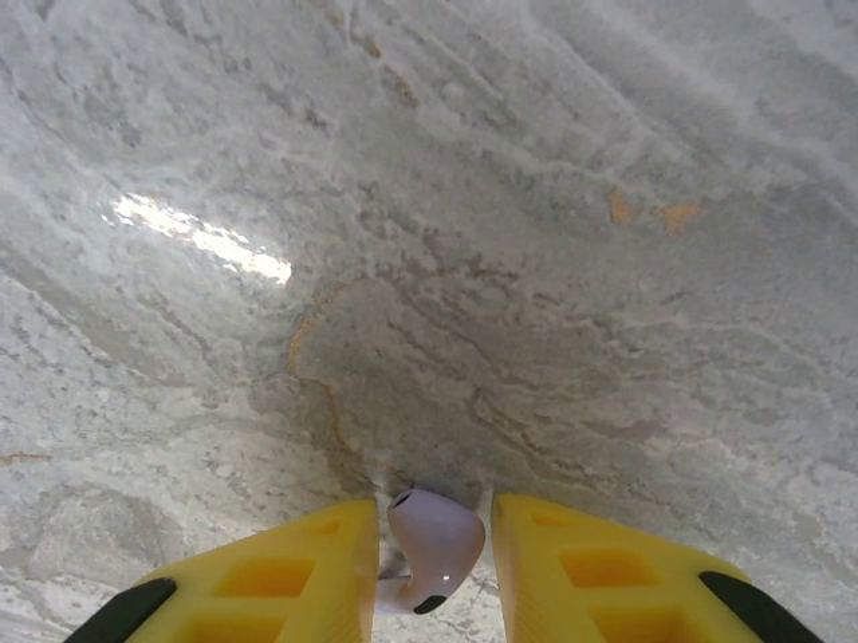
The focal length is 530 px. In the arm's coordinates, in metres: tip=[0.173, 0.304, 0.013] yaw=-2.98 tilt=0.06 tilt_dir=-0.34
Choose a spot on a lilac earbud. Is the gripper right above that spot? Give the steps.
Lilac earbud: at (433, 541)
Where the gripper would land: (437, 519)
Error right in the image ≈ 0.000 m
Error up in the image ≈ 0.003 m
Image right, in the arm's axes = (cos(yaw), sin(yaw)) = (cos(-2.98), sin(-2.98)) = (-0.987, -0.161)
Image up, in the arm's axes = (-sin(yaw), cos(yaw)) = (0.161, -0.987)
Move = error right * image right + error up * image up = 0.000 * (-0.987, -0.161) + 0.003 * (0.161, -0.987) = (0.000, -0.003) m
New position = tip + move = (0.173, 0.304) + (0.000, -0.003) = (0.173, 0.301) m
Length of the move = sqrt(0.000^2 + (-0.003)^2) = 0.003 m
Lined up (within 0.02 m)? 0.003 < 0.02, so yes
